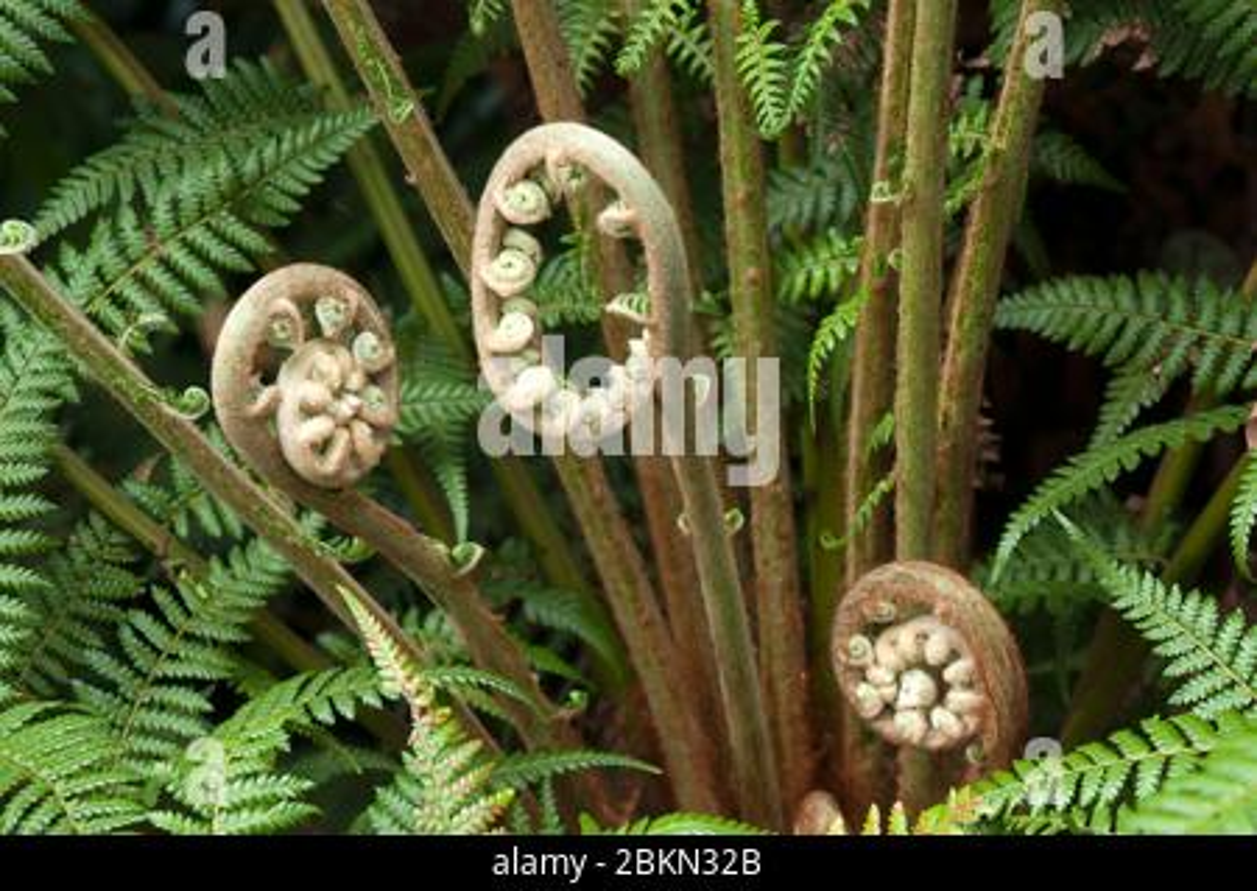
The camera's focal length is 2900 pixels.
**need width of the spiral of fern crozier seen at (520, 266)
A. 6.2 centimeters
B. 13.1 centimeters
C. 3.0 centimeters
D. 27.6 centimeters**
A. 6.2 centimeters

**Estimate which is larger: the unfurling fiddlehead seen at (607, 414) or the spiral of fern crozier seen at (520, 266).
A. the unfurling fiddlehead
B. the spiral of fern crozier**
A. the unfurling fiddlehead

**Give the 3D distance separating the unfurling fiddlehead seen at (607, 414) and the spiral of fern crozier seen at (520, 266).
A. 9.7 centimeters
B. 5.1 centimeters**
B. 5.1 centimeters

